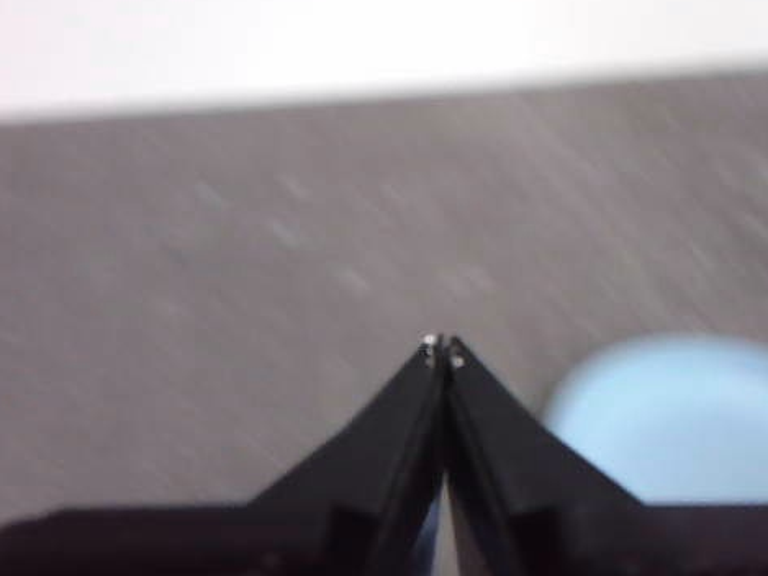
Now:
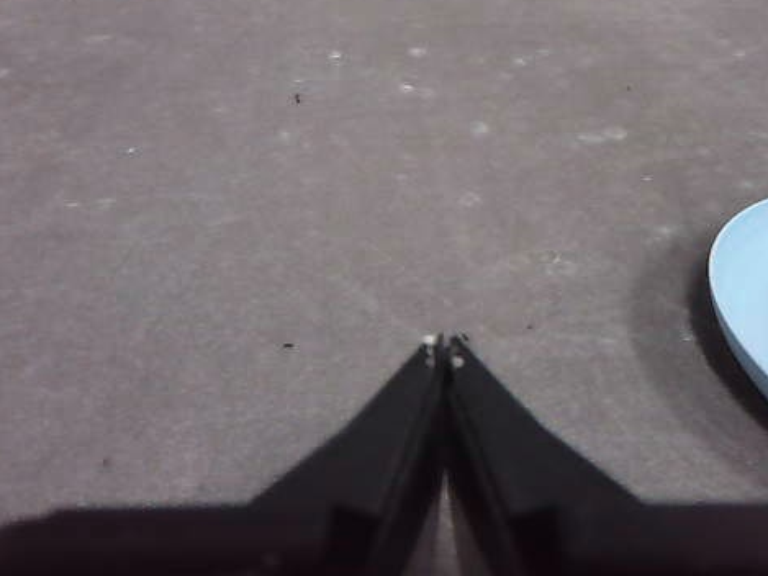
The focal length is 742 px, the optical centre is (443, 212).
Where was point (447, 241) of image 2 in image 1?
[307, 415]
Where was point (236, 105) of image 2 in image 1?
[101, 258]
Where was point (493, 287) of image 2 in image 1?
hidden
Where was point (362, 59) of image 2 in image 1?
[235, 193]
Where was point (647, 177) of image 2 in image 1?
[501, 323]
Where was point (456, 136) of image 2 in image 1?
[322, 284]
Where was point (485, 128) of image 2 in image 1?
[352, 272]
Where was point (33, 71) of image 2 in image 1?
out of view
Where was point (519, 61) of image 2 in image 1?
[390, 189]
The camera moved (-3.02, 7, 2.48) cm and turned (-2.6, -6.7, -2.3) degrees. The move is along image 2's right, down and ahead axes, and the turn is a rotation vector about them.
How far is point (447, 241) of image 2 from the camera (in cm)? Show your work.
In image 1: (307, 415)
Lens distortion: small
Corrected for the turn = (307, 415) rotated by (2.6, 6.7, 2.3) degrees = (389, 373)
Disparity in y = 373 - 241 = 132 px
Pixels from centre = 373 - 212 = 161 px
Depth = (focal length · move down - pixels from centre · move ahead) / disparity = (742 · 7 - 161 · 2.48) / 132 = (5194 - 399.28) / 132 = 4794.72 / 132 = 36.3 cm
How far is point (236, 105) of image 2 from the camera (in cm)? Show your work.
In image 1: (101, 258)
Lens distortion: small
Corrected for the turn = (101, 258) rotated by (2.6, 6.7, 2.3) degrees = (201, 212)
Disparity in y = 212 - 105 = 107 px
Pixels from centre = 212 - 212 = 0 px
Depth = (focal length · move down - pixels from centre · move ahead) / disparity = (742 · 7 - 0 · 2.48) / 107 = (5194 - 0) / 107 = 5194 / 107 = 48.5 cm
